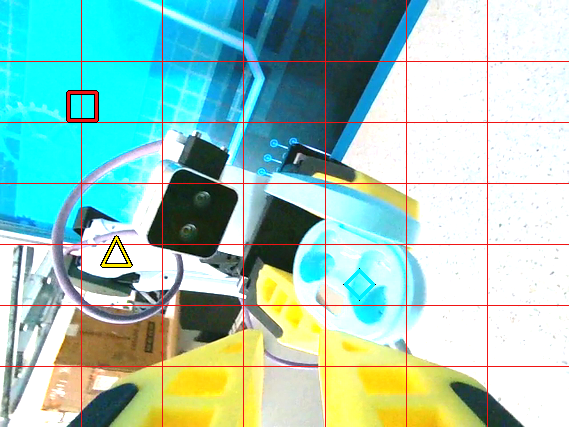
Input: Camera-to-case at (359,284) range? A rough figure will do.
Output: The camera is 127 mm from the case at (359,284).
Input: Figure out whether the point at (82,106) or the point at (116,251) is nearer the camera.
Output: The closer one is the point at (116,251).
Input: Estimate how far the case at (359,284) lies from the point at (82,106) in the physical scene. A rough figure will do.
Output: It comes to 703 mm.
